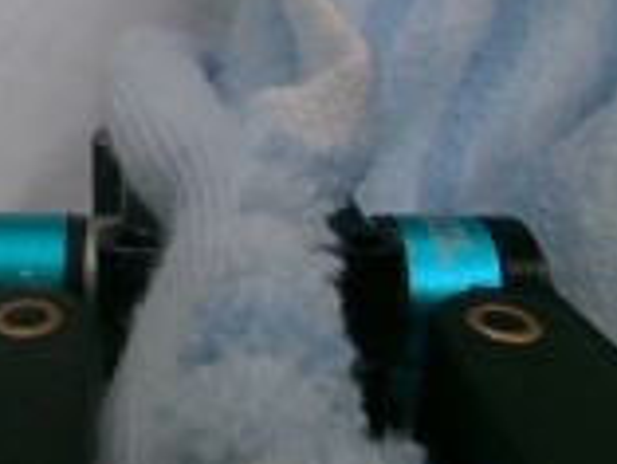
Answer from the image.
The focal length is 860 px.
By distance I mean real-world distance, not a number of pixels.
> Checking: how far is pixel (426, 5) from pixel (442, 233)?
6.7 cm
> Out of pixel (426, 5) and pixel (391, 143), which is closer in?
Pixel (391, 143)
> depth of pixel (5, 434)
5.9 cm
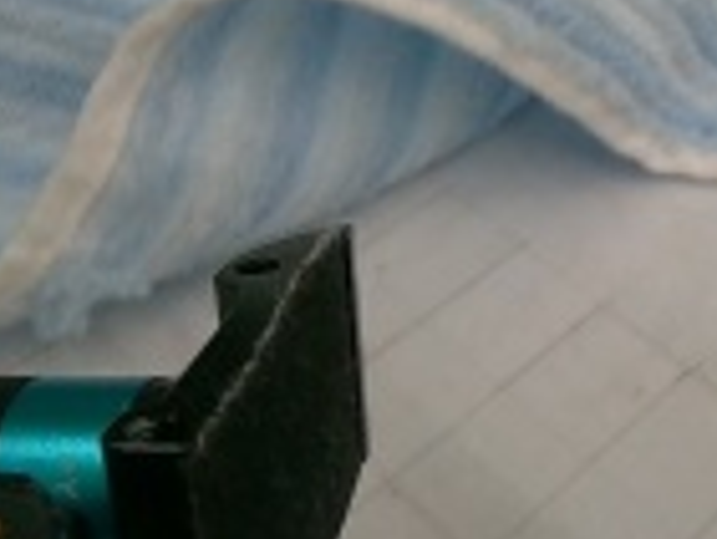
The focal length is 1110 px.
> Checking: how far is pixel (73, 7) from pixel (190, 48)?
7.9 cm
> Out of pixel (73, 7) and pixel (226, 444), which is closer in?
Pixel (226, 444)
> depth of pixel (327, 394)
9.6 cm
